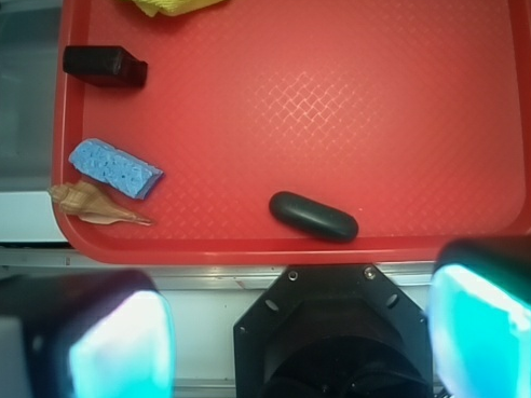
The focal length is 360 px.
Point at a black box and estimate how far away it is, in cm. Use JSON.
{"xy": [106, 66], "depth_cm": 25.4}
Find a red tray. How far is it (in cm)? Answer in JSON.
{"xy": [299, 252], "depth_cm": 27.1}
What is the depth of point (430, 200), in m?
0.289
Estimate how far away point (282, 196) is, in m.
0.276
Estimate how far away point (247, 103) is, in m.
0.292
